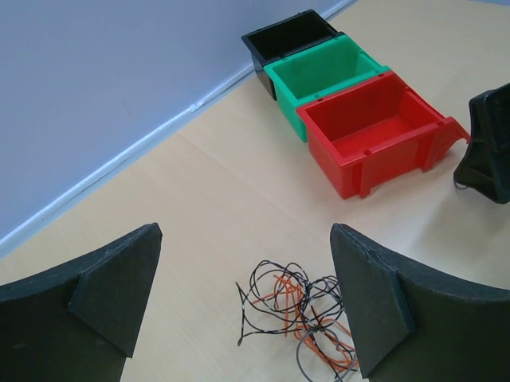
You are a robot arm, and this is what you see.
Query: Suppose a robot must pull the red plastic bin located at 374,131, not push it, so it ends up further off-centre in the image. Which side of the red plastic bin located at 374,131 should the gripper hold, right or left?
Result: right
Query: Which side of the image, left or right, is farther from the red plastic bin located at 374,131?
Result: left
